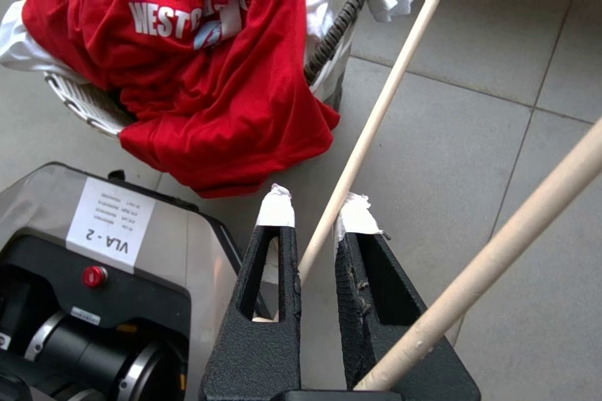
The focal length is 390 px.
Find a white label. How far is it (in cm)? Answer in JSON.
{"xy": [113, 213], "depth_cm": 49.2}
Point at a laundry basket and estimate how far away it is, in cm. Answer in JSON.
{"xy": [86, 100], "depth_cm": 46.0}
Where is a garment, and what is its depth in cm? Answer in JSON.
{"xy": [233, 122], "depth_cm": 37.3}
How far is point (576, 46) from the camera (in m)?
0.65
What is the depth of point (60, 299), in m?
0.51
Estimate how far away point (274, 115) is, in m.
0.36
